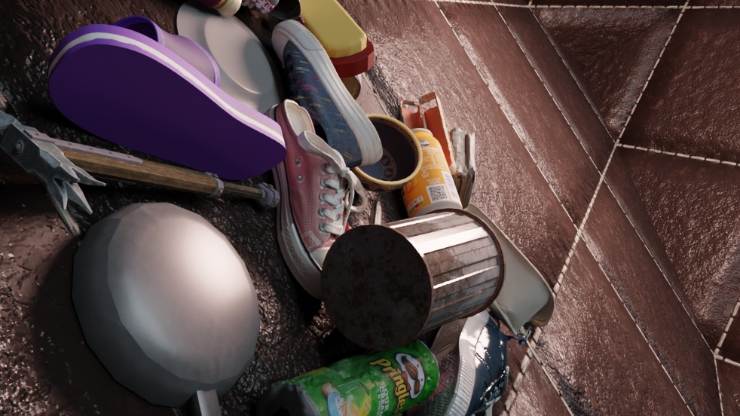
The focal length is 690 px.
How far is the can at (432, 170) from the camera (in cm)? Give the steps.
Edges: (413, 129), (436, 210)
Actual size parallel to the image plane ≈ 12.7 cm
Apparent size = √((436 − 413)² + (210 − 129)²) = 84 px
Depth = focal length × actual size / apparent size = 690 × 12.7 / 84 = 104.3 cm
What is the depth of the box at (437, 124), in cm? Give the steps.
Edges: (428, 92), (453, 174)
Actual size parallel to the image plane ≈ 14.2 cm
Apparent size = √((453 − 428)² + (174 − 92)²) = 86 px
Depth = focal length × actual size / apparent size = 690 × 14.2 / 86 = 113.9 cm
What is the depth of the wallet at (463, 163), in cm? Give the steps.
Edges: (460, 128), (464, 208)
Actual size parallel to the image plane ≈ 13.5 cm
Apparent size = √((464 − 460)² + (208 − 128)²) = 80 px
Depth = focal length × actual size / apparent size = 690 × 13.5 / 80 = 116.4 cm
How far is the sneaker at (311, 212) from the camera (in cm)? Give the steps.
Edges: (306, 109), (320, 299)
Actual size parallel to the image plane ≈ 21.2 cm
Apparent size = √((320 − 306)² + (299 − 109)²) = 191 px
Depth = focal length × actual size / apparent size = 690 × 21.2 / 191 = 76.6 cm
